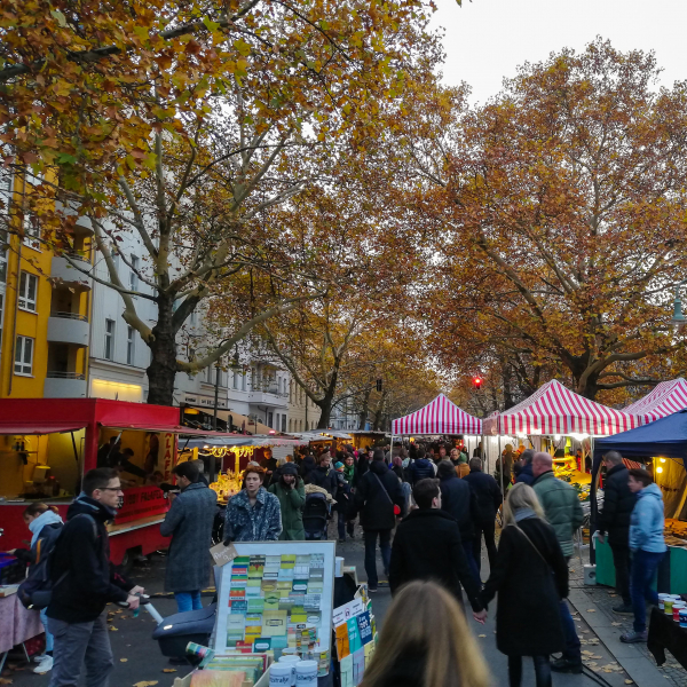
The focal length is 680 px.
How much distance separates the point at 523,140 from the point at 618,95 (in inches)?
182

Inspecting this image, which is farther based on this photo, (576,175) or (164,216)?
(576,175)

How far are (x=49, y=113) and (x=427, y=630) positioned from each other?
25.1 feet

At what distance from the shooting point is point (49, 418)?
11.4 meters

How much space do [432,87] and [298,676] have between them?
21.3 m

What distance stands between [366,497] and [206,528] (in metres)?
3.50

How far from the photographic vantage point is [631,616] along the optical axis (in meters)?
8.44

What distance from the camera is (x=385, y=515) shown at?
10.0m

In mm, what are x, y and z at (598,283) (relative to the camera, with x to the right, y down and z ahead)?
(7693, -1815, 20672)

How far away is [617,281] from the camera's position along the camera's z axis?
21.0 metres

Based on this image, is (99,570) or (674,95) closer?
(99,570)

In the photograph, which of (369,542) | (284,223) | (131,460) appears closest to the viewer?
(369,542)

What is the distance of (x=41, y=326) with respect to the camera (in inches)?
1200

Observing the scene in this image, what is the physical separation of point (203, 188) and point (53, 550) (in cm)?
1553

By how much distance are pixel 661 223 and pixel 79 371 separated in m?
25.2

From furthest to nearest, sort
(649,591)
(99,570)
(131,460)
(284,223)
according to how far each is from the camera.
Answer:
(284,223) > (131,460) > (649,591) > (99,570)

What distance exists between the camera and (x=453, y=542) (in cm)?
552

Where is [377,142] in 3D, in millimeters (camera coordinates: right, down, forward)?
(1009, -6003, 20453)

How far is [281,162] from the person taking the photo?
19078 mm

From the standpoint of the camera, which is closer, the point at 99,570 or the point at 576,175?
the point at 99,570

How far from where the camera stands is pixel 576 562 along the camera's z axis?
12.9 meters

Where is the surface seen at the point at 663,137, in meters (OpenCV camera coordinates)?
(10.96, -7.04, 23.44)

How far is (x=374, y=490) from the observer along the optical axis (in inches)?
399
